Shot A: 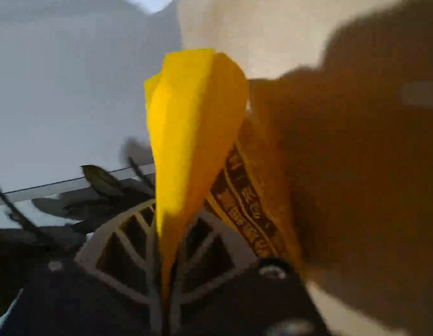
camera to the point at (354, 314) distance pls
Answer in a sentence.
I'd say 0.22 metres.
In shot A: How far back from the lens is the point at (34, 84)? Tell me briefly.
1.29 metres, roughly.
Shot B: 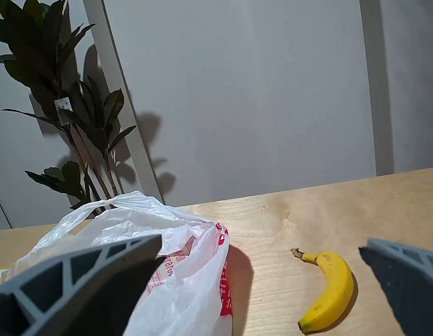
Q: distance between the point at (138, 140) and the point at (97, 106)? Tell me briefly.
Close to 0.32 metres.
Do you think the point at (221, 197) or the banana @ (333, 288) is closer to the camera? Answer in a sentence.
The banana @ (333, 288) is nearer the lens.
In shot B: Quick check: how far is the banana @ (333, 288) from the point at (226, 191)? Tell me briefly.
Around 1.59 metres.
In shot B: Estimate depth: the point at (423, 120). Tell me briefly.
Roughly 1.59 metres.
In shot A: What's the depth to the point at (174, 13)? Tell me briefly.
1.44 metres or so.
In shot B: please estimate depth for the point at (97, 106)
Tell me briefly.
Close to 1.62 metres.
